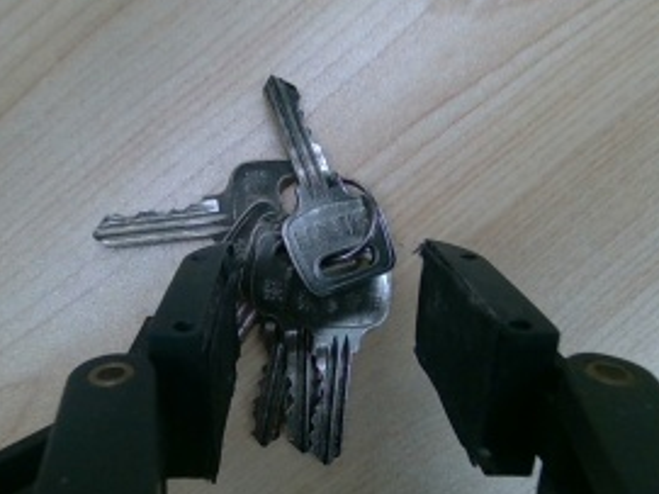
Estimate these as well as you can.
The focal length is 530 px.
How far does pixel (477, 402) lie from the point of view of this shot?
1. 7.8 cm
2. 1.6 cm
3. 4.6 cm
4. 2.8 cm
1
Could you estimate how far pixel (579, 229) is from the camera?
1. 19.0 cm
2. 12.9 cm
2
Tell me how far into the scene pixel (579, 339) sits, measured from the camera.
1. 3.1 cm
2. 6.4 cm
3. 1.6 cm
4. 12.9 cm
4
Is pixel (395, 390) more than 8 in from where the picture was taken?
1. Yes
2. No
2
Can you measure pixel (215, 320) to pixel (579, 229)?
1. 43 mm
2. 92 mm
2
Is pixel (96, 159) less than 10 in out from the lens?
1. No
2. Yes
2
